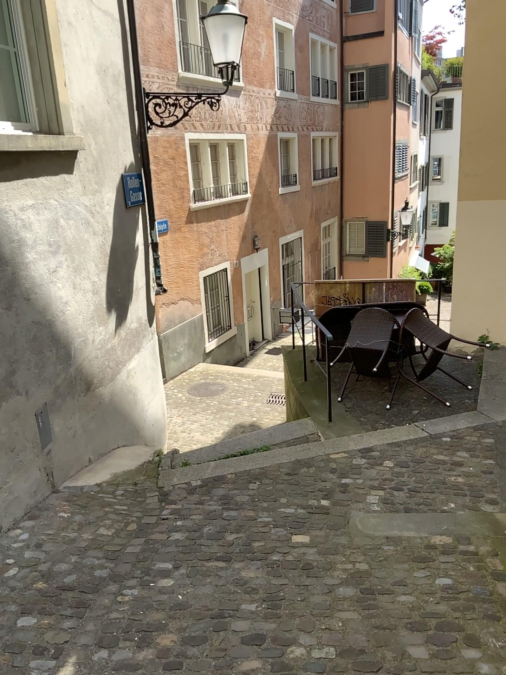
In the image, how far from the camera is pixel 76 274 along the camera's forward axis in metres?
4.30

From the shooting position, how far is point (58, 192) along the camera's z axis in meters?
3.96

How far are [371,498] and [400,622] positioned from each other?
1.39m

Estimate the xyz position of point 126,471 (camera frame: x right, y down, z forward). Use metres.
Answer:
(-1.01, 1.08, 4.44)

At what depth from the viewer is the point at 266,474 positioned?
14.0 ft

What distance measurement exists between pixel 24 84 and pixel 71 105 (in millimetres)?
362

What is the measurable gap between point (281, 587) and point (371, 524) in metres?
0.86

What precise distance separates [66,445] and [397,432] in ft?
8.89

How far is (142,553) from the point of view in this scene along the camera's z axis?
3141 mm

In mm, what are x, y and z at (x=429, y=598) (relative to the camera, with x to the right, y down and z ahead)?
(793, 1188, 2539)

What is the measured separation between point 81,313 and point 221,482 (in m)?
1.70

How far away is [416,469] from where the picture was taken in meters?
4.12

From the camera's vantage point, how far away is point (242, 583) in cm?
278

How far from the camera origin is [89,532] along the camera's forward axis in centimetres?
340

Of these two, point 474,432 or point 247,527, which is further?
point 474,432

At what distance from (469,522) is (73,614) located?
2210mm

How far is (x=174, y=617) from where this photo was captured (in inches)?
99.6

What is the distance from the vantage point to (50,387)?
3.96 m

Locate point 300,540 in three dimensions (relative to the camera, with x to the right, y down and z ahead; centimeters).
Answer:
(26, 117, 320)
